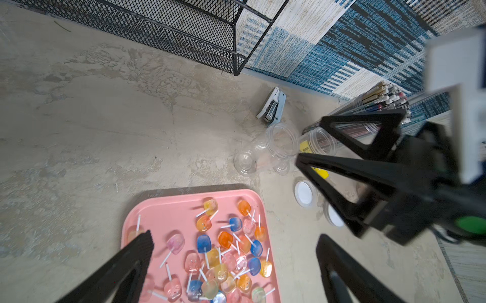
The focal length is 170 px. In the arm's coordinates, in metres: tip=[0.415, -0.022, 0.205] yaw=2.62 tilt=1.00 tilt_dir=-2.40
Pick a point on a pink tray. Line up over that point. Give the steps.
Pink tray: pixel (167, 213)
Where the gripper would land: (182, 239)
Offset right in the picture ≈ -0.024 m
Offset up in the picture ≈ 0.031 m
Picture right, in the arm's axes = (cos(yaw), sin(yaw)) = (cos(2.62), sin(2.62)) = (-0.867, 0.498)
Picture up, in the arm's axes = (-sin(yaw), cos(yaw)) = (-0.498, -0.867)
Move = offset right · picture right + offset up · picture up = -0.024 · (-0.867, 0.498) + 0.031 · (-0.498, -0.867) = (0.005, -0.039) m
Target = tip + move = (0.415, -0.022) + (0.005, -0.039) = (0.420, -0.061) m
Length of the move = √(0.005² + (-0.039)²) = 0.039 m
Lined up before moving (within 0.02 m)? 0.039 ≥ 0.02, so no
